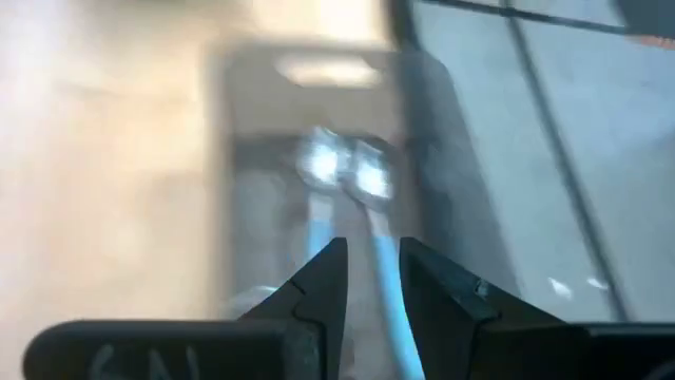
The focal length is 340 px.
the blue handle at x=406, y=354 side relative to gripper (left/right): right
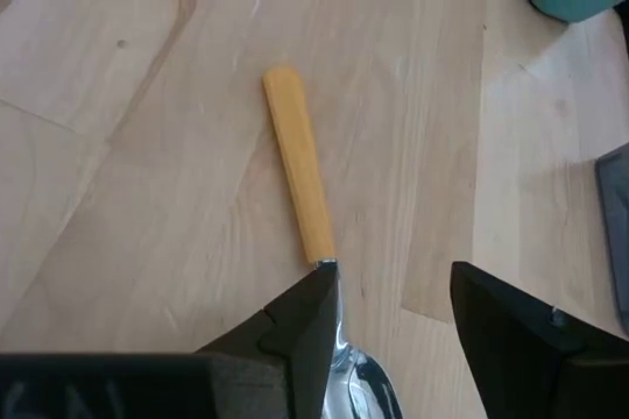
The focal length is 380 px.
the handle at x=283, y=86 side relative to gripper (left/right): left
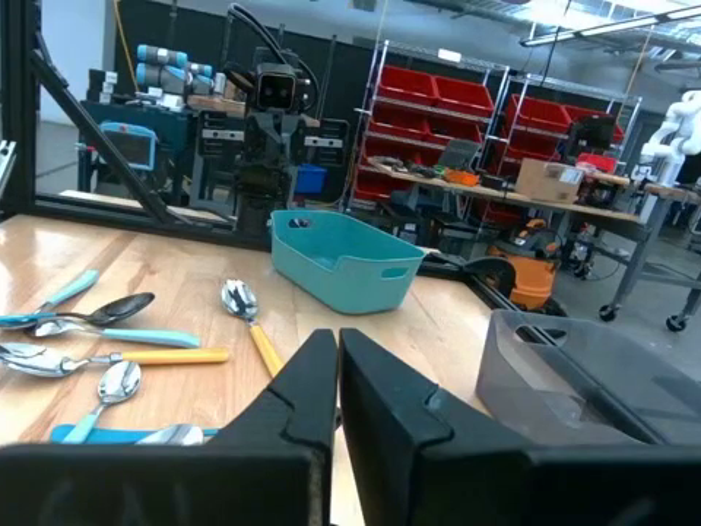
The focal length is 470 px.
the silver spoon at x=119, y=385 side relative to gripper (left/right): left
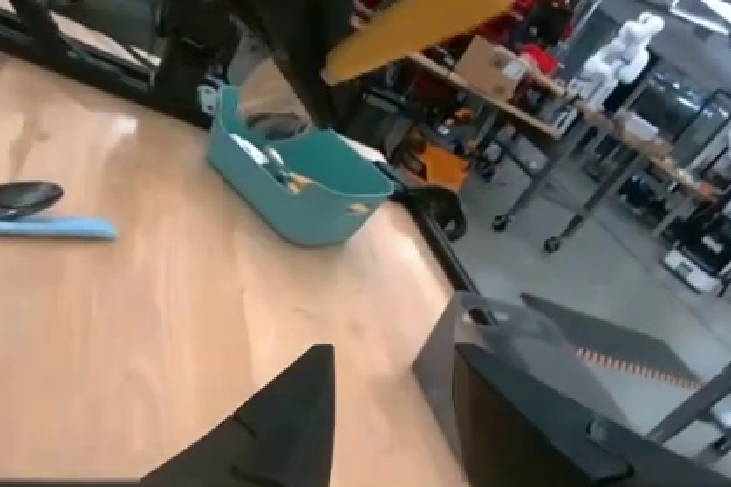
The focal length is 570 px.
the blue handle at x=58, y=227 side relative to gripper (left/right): left
